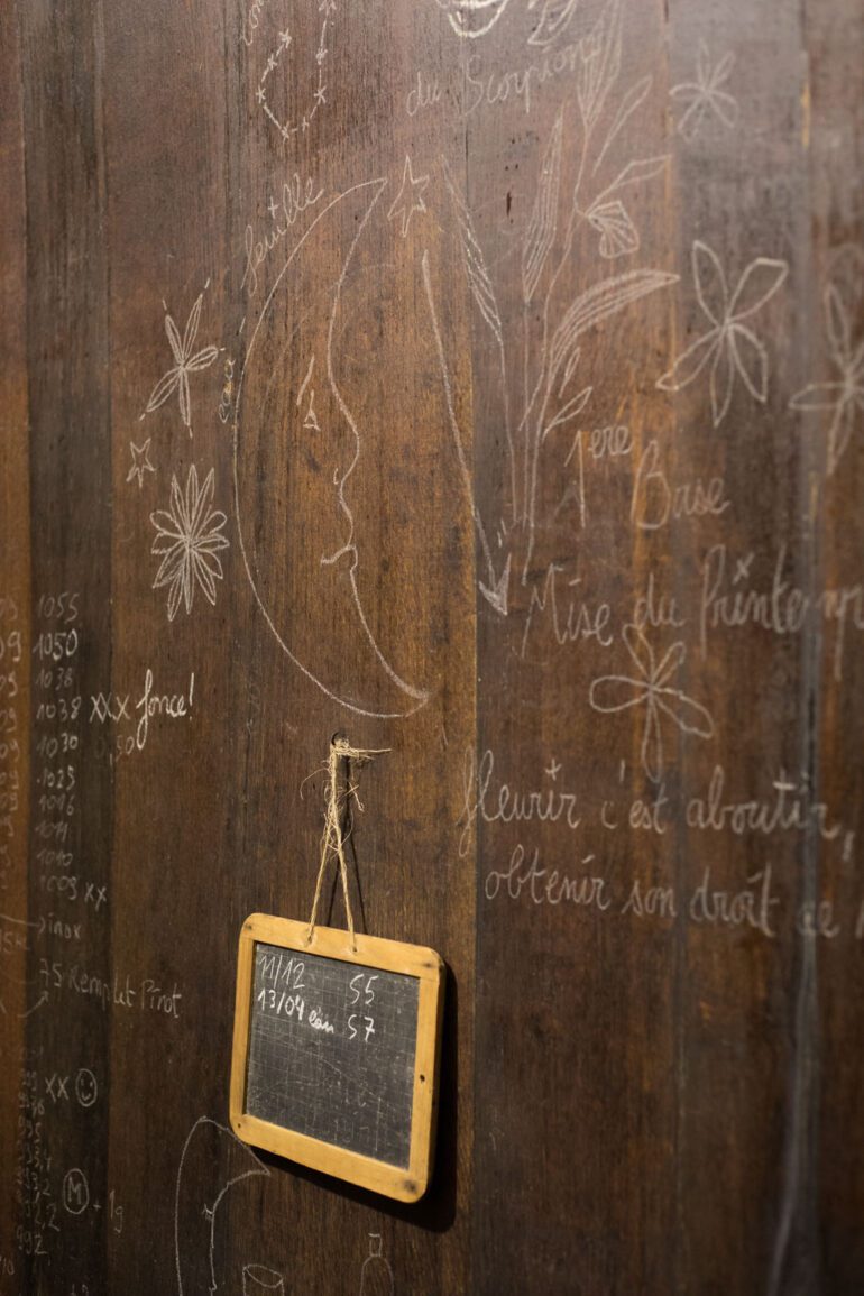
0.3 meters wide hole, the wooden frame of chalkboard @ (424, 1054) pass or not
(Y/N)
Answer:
Y
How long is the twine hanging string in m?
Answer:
0.16 meters
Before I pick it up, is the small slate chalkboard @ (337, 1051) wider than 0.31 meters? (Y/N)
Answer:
N
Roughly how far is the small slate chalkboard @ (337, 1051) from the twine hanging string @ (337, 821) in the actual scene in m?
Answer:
0.17 meters
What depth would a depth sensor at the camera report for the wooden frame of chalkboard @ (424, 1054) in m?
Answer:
1.32 meters
